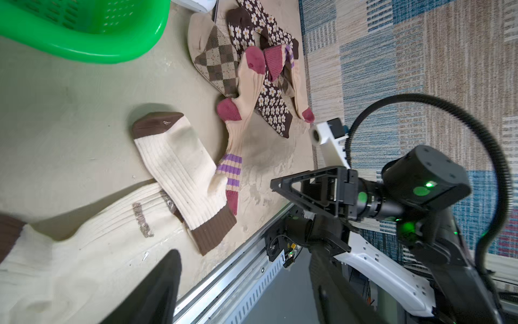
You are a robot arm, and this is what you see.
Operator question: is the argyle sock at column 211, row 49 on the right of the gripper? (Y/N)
N
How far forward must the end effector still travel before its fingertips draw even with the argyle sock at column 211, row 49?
10.8 inches more.
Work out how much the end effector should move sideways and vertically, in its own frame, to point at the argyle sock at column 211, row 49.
Move 2.5 inches left and 4.0 inches up.
